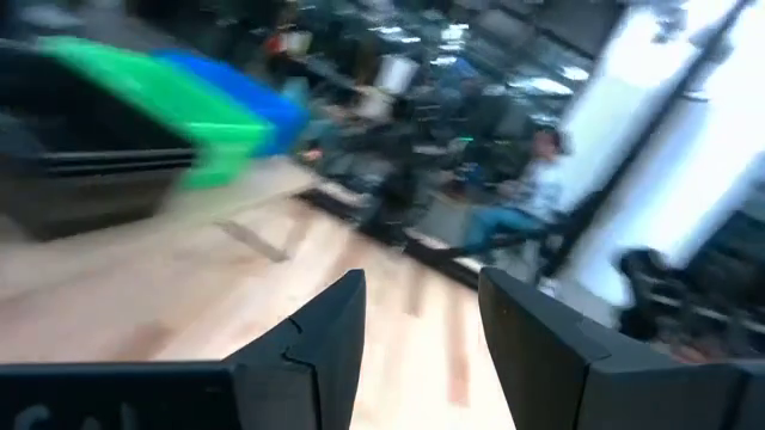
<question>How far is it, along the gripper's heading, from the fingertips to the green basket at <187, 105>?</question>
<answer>0.324 metres</answer>
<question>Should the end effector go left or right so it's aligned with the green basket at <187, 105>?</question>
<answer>Left</answer>
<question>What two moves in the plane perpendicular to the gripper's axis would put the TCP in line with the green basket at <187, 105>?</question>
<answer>Left by 0.221 metres, up by 0.029 metres</answer>
